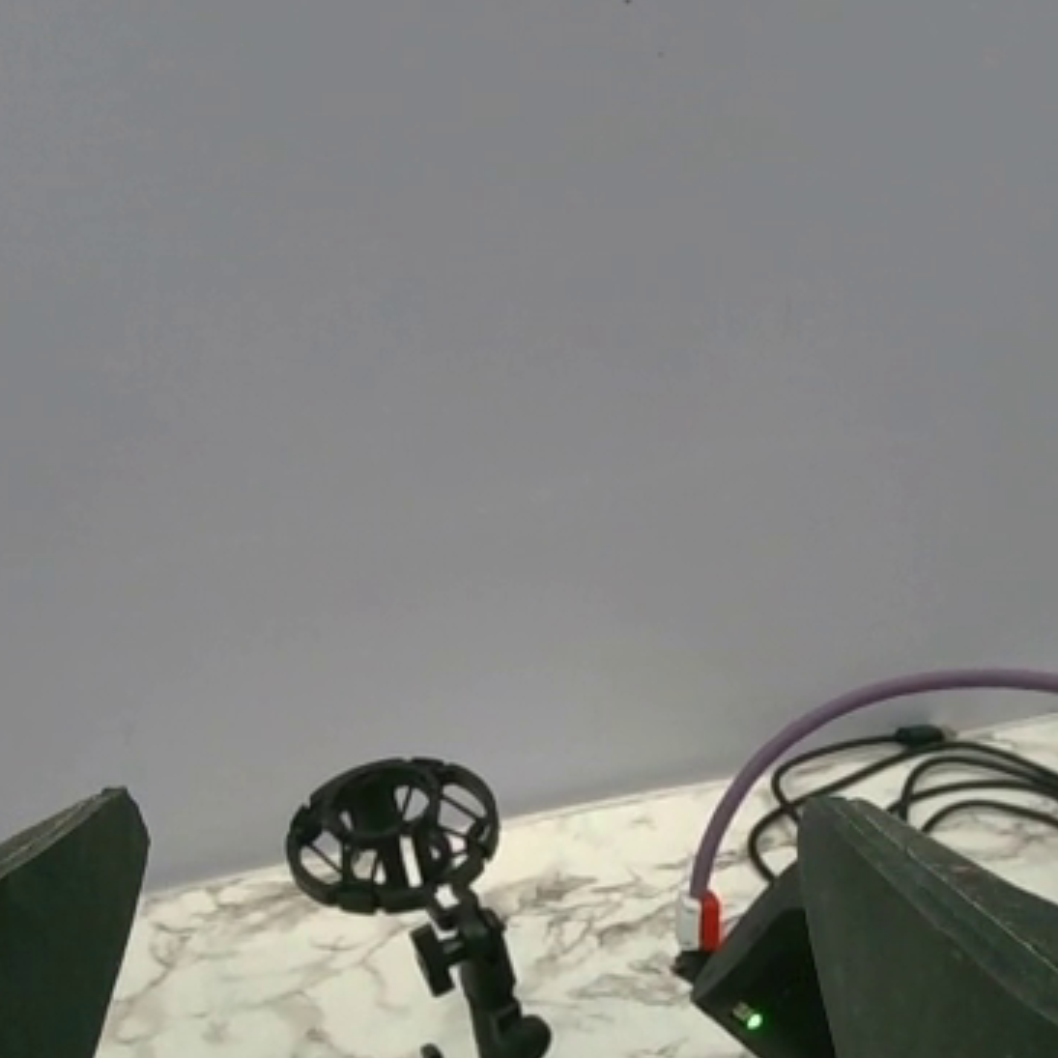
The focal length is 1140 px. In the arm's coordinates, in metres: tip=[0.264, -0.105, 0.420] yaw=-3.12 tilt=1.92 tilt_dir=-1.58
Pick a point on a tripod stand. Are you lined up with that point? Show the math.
Tripod stand: pixel (398, 833)
Spot straight below the gripper: below the picture
Error right in the picture: about -0.068 m
Error up in the picture: about 0.282 m
Picture right, in the arm's axes = (cos(yaw), sin(yaw)) = (cos(-3.12), sin(-3.12)) = (-1.000, -0.022)
Picture up, in the arm's axes = (-sin(yaw), cos(yaw)) = (0.022, -1.000)
Move = error right * picture right + error up * picture up = -0.068 * (-1.000, -0.022) + 0.282 * (0.022, -1.000) = (0.074, -0.281) m
Goal = tip + move = (0.264, -0.105) + (0.074, -0.281) = (0.338, -0.386) m
Distance to move = sqrt(0.074^2 + (-0.281)^2) = 0.291 m
Lined up (within 0.02 m)? 0.291 >= 0.02, so no
